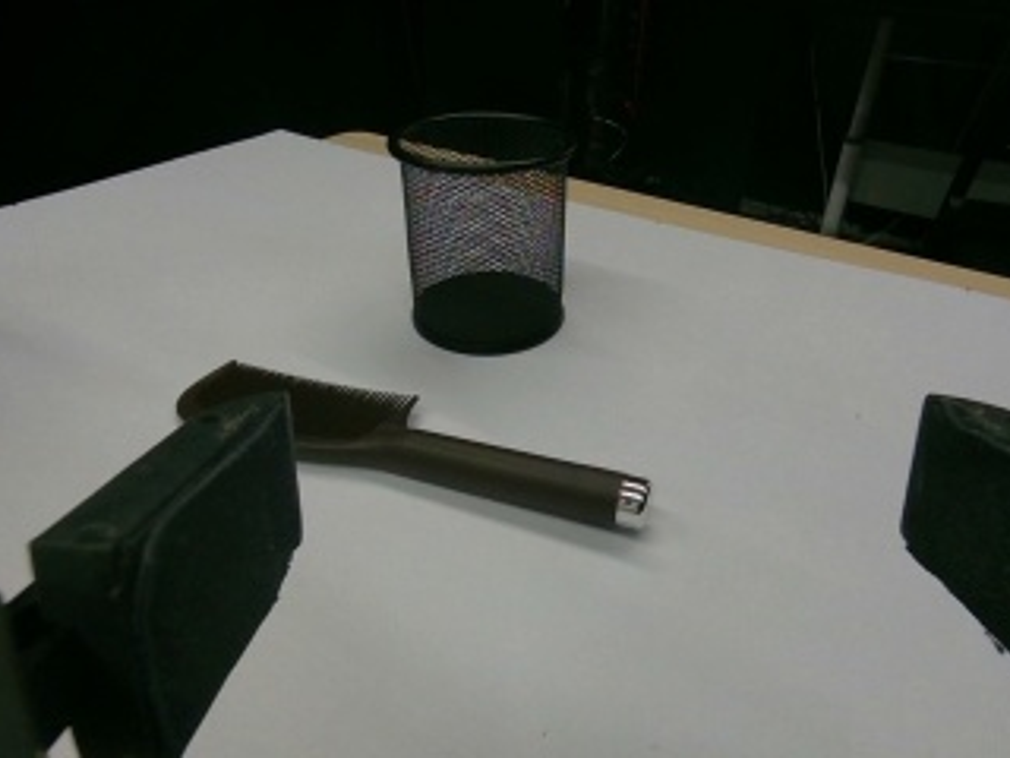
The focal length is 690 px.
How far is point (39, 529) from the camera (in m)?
0.250
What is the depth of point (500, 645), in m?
0.216
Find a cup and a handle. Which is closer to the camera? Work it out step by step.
Cup: pixel (471, 140), depth ≈ 35.7 cm
Handle: pixel (569, 491), depth ≈ 24.8 cm
Comparison: 24.8 < 35.7
Closer to the camera: handle
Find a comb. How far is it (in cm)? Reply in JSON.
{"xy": [351, 421], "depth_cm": 29.1}
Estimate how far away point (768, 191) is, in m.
1.875
